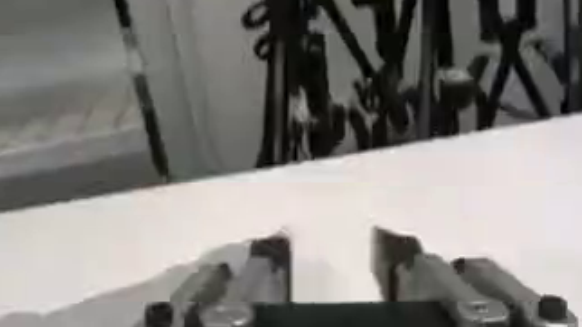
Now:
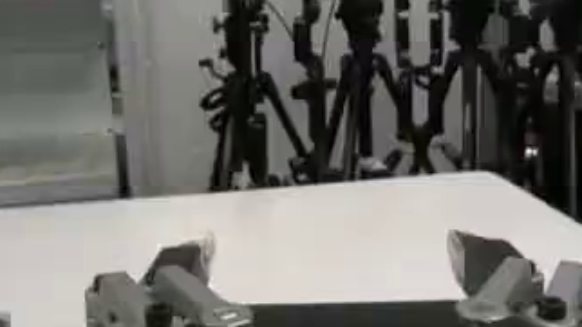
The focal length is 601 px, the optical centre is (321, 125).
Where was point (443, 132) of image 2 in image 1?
[537, 26]
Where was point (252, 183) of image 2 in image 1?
[311, 116]
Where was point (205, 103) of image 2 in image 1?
[246, 21]
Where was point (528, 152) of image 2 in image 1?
out of view
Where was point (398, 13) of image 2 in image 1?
out of view
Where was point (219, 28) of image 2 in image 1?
out of view
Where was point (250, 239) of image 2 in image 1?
[328, 267]
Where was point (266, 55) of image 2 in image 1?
out of view
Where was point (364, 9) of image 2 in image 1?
out of view
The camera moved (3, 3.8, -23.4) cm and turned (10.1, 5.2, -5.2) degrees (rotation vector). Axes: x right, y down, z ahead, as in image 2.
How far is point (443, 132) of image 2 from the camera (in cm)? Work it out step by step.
Match in image 1: (537, 26)
Lens distortion: small
Corrected for the turn = (537, 26) rotated by (-10.1, -5.2, 5.2) degrees = (478, 151)
Disparity in x = 478 - 443 = 35 px
Pixels from centre = 478 - 321 = 157 px
Depth = (focal length · move right - pixels from centre · move ahead) / disparity = (601 · 3 - 157 · (-23.4)) / 35 = (1803 - (-3673.8)) / 35 = 5476.8 / 35 = 156.5 cm
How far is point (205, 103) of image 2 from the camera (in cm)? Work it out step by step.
Match in image 1: (246, 21)
Lens distortion: small
Corrected for the turn = (246, 21) rotated by (-10.1, -5.2, 5.2) degrees = (196, 118)
Disparity in y = 118 - 103 = 15 px
Pixels from centre = 118 - 125 = -7 px
Depth = (focal length · move down - pixels from centre · move ahead) / disparity = (601 · 3.8 - (-7) · (-23.4)) / 15 = (2283.8 - 163.8) / 15 = 2120 / 15 = 141.3 cm
